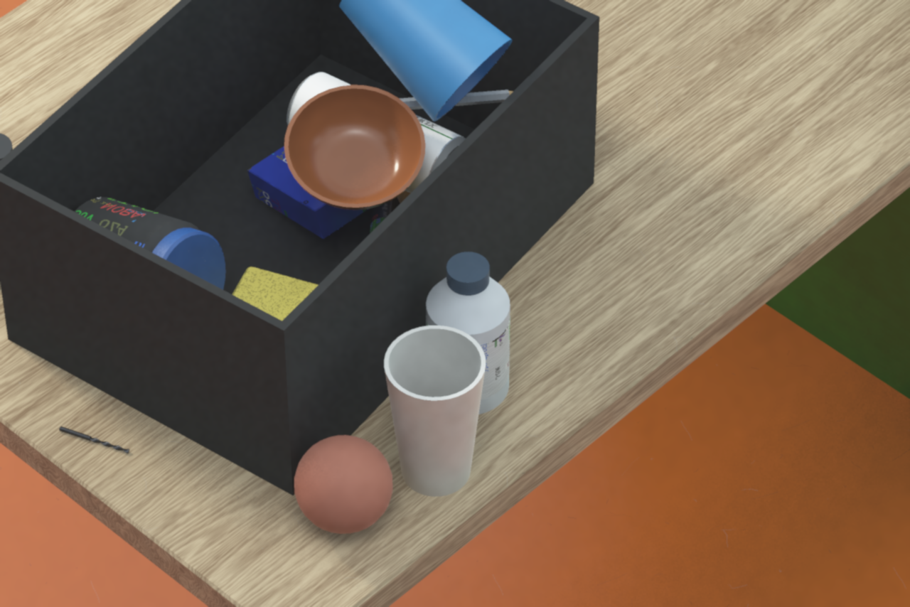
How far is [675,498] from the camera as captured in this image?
3401mm

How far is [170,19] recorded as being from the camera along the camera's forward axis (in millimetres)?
2666

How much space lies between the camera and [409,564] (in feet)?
8.32

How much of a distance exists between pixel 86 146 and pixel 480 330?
32.2 centimetres

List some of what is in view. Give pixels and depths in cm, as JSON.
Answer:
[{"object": "ball", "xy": [343, 484], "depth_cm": 250.4}]

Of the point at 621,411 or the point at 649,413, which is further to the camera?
the point at 649,413

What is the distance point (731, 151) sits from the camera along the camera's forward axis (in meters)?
2.81

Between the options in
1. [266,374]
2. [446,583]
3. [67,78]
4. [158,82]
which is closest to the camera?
[266,374]

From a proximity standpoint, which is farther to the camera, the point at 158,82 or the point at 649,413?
the point at 649,413

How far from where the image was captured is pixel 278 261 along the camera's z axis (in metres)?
2.73

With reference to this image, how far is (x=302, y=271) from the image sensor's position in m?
2.72

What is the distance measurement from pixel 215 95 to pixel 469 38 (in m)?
0.25

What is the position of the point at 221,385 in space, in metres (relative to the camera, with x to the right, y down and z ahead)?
(-0.162, 0.057, 2.543)

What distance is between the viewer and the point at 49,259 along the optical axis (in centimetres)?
257.6

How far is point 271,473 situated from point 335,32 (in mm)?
434

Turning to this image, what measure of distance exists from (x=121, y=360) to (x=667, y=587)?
87.1cm

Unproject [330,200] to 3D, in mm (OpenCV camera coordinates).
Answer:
(-88, -73, 2602)

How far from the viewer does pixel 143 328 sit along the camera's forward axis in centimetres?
255.7
